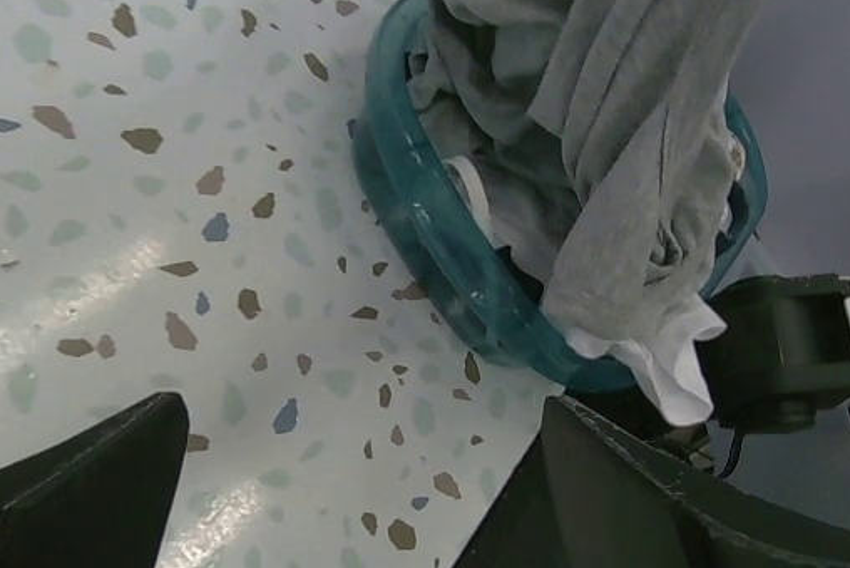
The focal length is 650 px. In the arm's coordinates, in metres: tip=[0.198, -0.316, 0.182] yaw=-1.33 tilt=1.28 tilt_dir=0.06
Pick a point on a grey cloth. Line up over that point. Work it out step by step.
Grey cloth: pixel (586, 30)
Going straight down, the gripper lands at: (164, 489)
Error right in the image ≈ 0.088 m
Error up in the image ≈ 0.153 m
Image right, in the arm's axes = (cos(yaw), sin(yaw)) = (cos(-1.33), sin(-1.33)) = (0.238, -0.971)
Image up, in the arm's axes = (-sin(yaw), cos(yaw)) = (0.971, 0.238)
Move = error right × image right + error up × image up = 0.088 × (0.238, -0.971) + 0.153 × (0.971, 0.238) = (0.170, -0.049) m
Target = tip + move = (0.198, -0.316) + (0.170, -0.049) = (0.368, -0.365) m
Length of the move = √(0.170² + (-0.049)²) = 0.177 m
Lined up before moving (within 0.02 m)? 0.177 ≥ 0.02, so no
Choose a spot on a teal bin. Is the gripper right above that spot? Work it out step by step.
Teal bin: pixel (424, 215)
Going straight down, the gripper lands at: (164, 489)
Error right in the image ≈ 0.092 m
Error up in the image ≈ 0.131 m
Image right, in the arm's axes = (cos(yaw), sin(yaw)) = (cos(-1.33), sin(-1.33)) = (0.238, -0.971)
Image up, in the arm's axes = (-sin(yaw), cos(yaw)) = (0.971, 0.238)
Move = error right × image right + error up × image up = 0.092 × (0.238, -0.971) + 0.131 × (0.971, 0.238) = (0.149, -0.058) m
Target = tip + move = (0.198, -0.316) + (0.149, -0.058) = (0.347, -0.374) m
Length of the move = √(0.149² + (-0.058)²) = 0.160 m
Lined up (within 0.02 m)? 0.160 ≥ 0.02, so no
